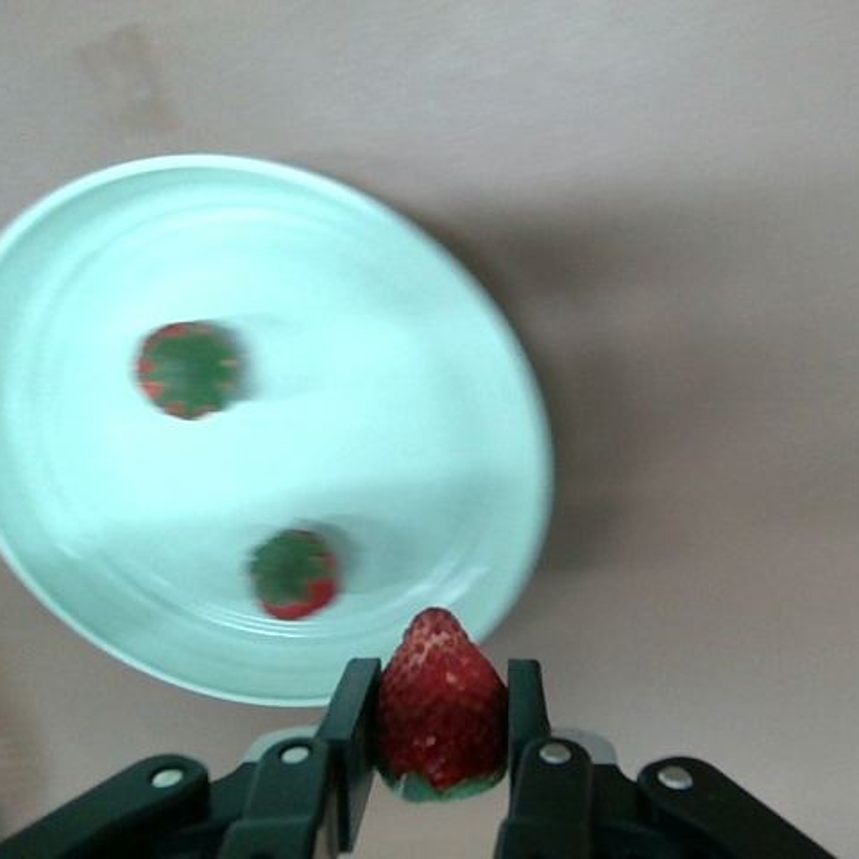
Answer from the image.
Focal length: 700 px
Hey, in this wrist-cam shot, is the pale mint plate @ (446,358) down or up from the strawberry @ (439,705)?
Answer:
up
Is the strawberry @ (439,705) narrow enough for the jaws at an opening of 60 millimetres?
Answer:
yes
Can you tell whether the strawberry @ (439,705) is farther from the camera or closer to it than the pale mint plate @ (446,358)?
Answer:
closer
